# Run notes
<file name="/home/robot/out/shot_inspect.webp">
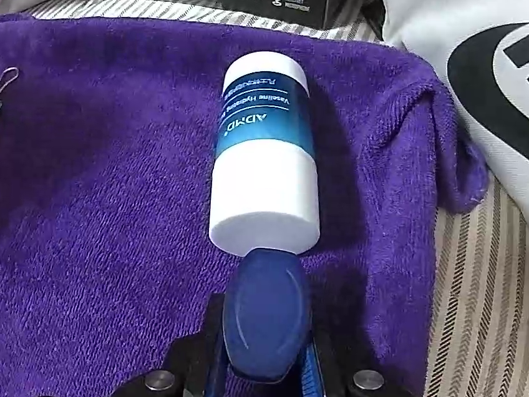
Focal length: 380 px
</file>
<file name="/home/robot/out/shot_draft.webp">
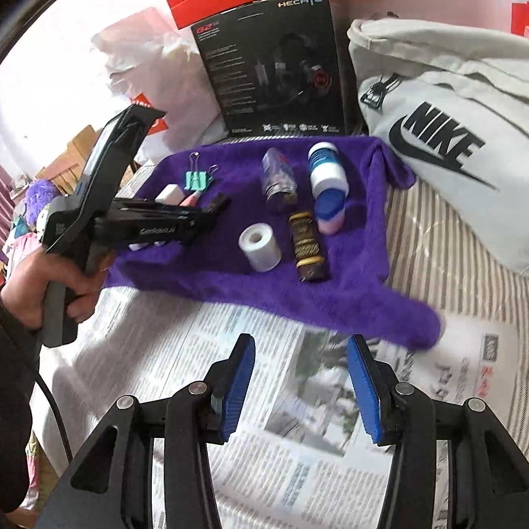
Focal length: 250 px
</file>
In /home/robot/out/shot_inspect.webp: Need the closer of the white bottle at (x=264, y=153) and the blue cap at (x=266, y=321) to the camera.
the blue cap
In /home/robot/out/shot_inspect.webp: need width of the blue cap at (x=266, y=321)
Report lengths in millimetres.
22 mm
